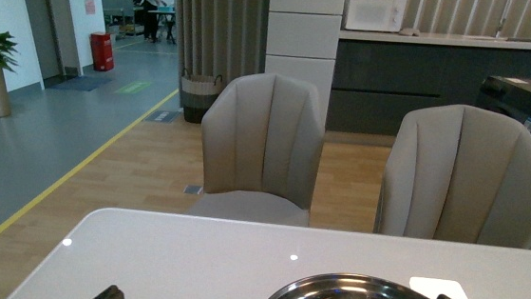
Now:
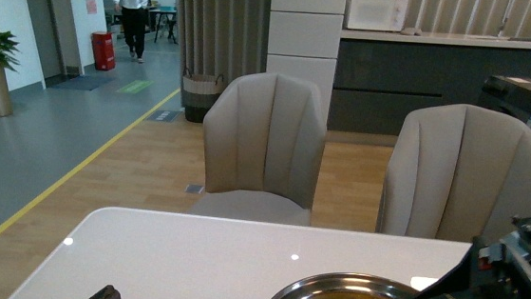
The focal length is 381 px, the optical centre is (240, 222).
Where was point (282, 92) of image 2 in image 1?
[280, 93]
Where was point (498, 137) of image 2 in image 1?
[495, 138]
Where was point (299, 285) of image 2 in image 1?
[296, 286]
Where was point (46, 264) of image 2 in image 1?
[43, 265]
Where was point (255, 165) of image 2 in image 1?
[253, 165]
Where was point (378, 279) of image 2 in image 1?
[375, 280]
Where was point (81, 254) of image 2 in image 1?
[79, 255]
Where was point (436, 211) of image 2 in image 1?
[434, 212]
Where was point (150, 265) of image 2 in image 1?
[148, 266]
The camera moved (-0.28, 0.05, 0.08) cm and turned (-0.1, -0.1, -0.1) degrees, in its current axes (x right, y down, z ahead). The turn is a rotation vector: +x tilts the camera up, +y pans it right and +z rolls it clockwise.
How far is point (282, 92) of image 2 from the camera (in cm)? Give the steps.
In image 1: (280, 93)
Lens distortion: small
With the camera's turn undone = (280, 93) rotated by (0.1, 0.1, 0.1) degrees = (281, 92)
Parallax in x = 281 - 282 = -1 px, too small to triangulate
Estimated depth ~ 142.0 cm
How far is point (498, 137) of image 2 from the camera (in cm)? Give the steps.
In image 1: (495, 138)
Lens distortion: small
With the camera's turn undone = (495, 138) rotated by (0.1, 0.1, 0.1) degrees = (496, 138)
Parallax in x = 496 - 498 = -2 px, too small to triangulate
Estimated depth ~ 105.6 cm
